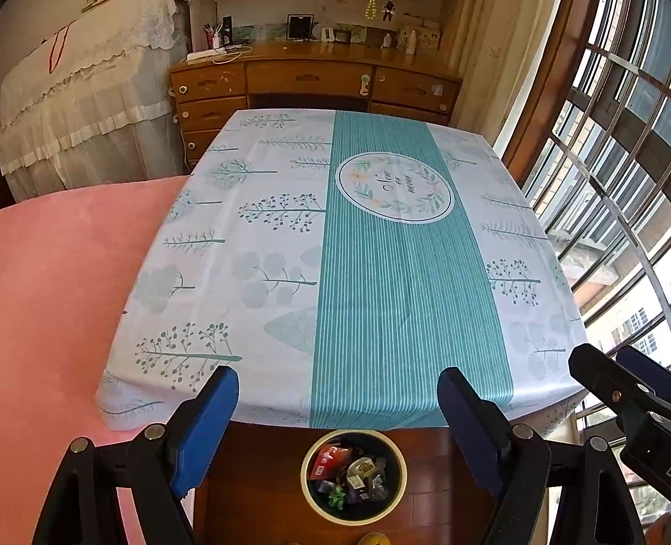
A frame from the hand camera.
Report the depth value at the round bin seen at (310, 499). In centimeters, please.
51.1

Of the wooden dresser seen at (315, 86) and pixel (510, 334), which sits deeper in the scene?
wooden dresser seen at (315, 86)

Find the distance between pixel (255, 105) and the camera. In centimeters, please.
108.4

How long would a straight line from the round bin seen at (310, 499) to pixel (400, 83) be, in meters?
1.376

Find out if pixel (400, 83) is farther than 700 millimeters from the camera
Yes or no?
yes

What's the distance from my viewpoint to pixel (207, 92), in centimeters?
101.0

